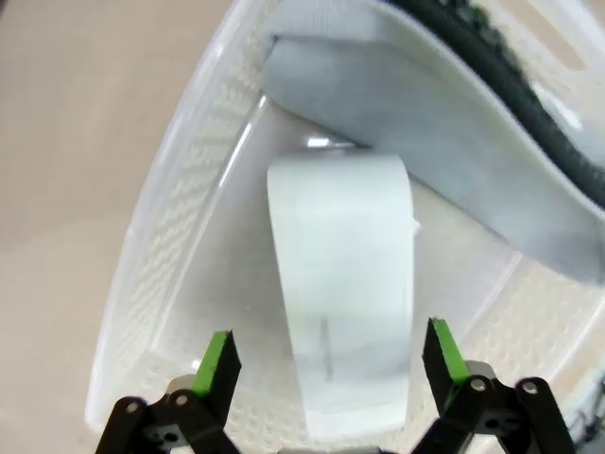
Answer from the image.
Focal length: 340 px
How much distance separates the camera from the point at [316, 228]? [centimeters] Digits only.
11.9

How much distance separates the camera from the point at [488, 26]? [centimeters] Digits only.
6.8

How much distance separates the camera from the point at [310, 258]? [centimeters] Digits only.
12.2

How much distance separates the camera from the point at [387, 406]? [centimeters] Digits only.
15.0

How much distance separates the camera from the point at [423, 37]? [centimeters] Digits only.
7.3

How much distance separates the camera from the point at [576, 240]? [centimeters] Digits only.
11.1

